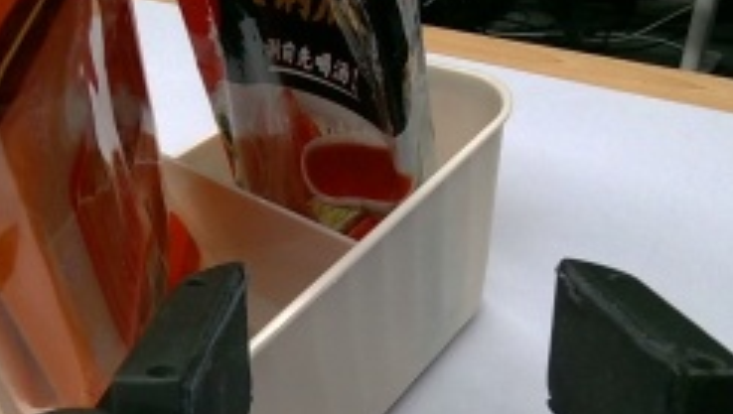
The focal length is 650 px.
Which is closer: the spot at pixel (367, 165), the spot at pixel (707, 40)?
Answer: The spot at pixel (367, 165) is nearer the lens.
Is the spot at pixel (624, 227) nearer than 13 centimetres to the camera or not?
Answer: no
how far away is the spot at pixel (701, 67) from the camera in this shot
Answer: Somewhere near 164.0 centimetres.
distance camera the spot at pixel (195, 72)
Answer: Roughly 47.5 centimetres.
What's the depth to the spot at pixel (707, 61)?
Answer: It's about 165.8 centimetres away.
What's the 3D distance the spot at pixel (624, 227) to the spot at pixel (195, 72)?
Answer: Close to 31.8 centimetres.
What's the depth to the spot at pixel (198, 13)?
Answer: It's 25.4 centimetres away.
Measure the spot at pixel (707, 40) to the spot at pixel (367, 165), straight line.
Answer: Around 165.4 centimetres, point to point.
